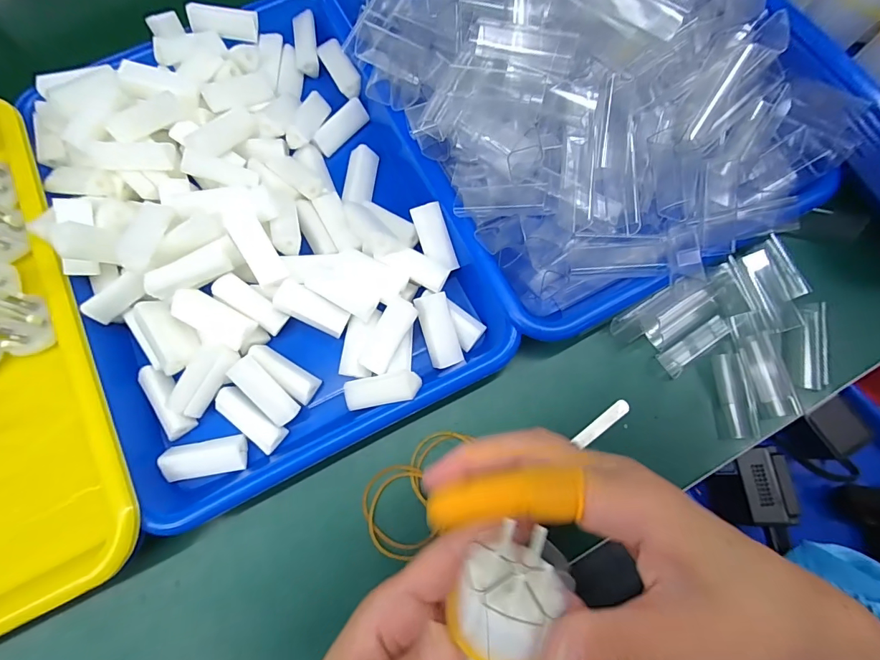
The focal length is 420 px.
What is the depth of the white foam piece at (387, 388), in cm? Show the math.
Endpoints: (344, 397), (422, 382)
Physical size ~ 4.7 cm
Apparent size = sqrt((422 - 344)**2 + (397 - 382)**2) = 79 px
Depth = focal length * physical size / apparent size = 420 * 4.7 / 79 = 25.0 cm
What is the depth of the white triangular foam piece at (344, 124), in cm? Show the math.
Endpoints: (318, 148), (363, 106)
Physical size ~ 4.7 cm
Apparent size = sqrt((363 - 318)**2 + (148 - 106)**2) = 62 px
Depth = focal length * physical size / apparent size = 420 * 4.7 / 62 = 31.8 cm
